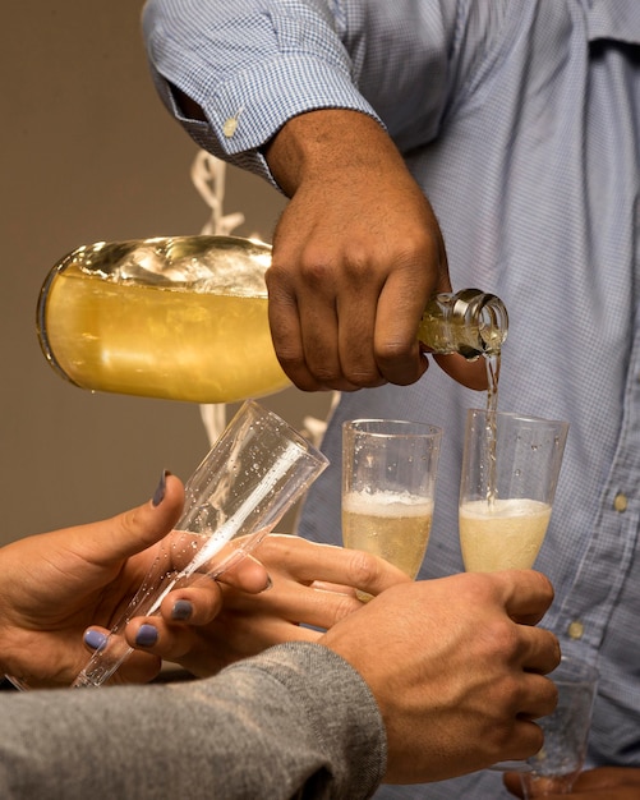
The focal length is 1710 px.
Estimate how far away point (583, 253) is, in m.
1.119
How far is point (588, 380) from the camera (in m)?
1.096
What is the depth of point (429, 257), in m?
0.870
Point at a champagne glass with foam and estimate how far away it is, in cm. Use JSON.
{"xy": [390, 488], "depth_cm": 90.7}
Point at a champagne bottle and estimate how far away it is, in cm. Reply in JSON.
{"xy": [198, 320], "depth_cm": 99.5}
